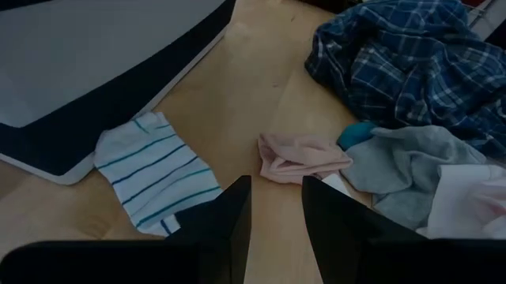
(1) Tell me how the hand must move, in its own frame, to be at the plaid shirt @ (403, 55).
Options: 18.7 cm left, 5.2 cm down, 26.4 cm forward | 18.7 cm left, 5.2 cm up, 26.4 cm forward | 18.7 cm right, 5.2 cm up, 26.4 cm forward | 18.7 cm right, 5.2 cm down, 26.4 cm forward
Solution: 18.7 cm right, 5.2 cm up, 26.4 cm forward
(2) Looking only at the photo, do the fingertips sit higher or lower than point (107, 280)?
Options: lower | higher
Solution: higher
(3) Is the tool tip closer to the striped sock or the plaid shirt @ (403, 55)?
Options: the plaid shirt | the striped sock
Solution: the striped sock
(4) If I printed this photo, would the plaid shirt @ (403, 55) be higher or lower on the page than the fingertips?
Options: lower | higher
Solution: higher
